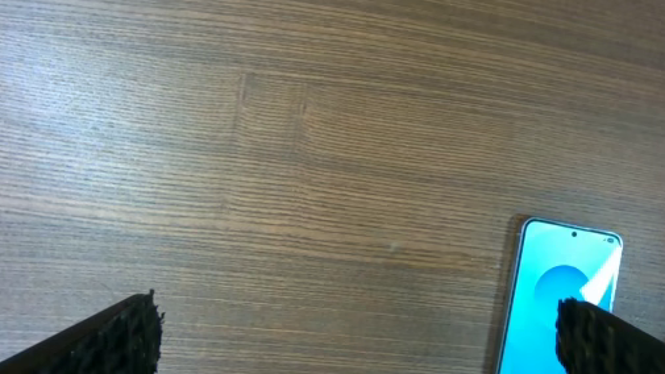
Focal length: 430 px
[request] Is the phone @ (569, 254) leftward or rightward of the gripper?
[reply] Right, that's it.
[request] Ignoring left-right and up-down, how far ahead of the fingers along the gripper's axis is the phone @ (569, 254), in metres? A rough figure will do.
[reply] Looks like 0.15 m.
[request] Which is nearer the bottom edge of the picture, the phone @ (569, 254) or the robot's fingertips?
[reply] The robot's fingertips are closer to the bottom edge than the phone @ (569, 254).
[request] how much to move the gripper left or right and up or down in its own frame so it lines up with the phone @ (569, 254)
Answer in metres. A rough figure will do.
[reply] The gripper should go 0.13 m to the right and 0.10 m down.
